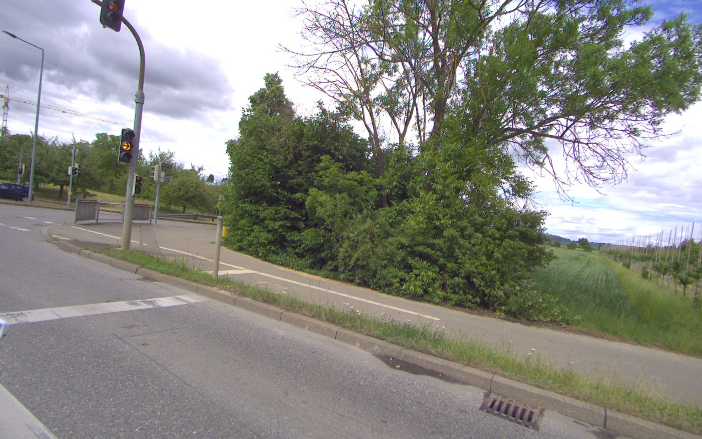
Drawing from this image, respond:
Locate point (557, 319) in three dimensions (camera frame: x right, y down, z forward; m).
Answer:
(5.38, 2.50, 9.49)

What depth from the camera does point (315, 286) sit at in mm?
9711

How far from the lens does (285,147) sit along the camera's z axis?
46.5ft

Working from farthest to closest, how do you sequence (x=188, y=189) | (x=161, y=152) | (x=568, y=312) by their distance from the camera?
(x=161, y=152) → (x=188, y=189) → (x=568, y=312)

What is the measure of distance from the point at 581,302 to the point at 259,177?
1136 cm

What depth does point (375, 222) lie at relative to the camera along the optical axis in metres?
11.5

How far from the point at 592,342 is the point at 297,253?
9122 millimetres

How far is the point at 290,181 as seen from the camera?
13.1 metres

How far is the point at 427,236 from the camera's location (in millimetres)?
10915

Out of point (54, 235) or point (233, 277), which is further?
point (54, 235)

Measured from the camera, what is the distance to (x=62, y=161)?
3949cm

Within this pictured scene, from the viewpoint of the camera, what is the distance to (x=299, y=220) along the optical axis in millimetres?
13487

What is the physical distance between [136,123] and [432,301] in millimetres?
8945

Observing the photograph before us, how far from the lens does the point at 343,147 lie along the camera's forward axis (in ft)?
46.9

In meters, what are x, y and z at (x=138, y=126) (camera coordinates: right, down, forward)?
(-5.52, -2.32, 9.75)

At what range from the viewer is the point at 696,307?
13339 millimetres

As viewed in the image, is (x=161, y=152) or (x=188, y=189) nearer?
(x=188, y=189)

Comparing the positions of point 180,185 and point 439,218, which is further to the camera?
point 180,185

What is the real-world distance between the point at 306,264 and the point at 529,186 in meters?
7.37

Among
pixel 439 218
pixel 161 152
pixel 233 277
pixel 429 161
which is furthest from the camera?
pixel 161 152

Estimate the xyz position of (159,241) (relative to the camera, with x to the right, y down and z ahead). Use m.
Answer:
(-7.41, 0.82, 14.34)

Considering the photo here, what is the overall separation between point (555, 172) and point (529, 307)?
3.61m

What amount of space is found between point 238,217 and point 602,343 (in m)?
12.3
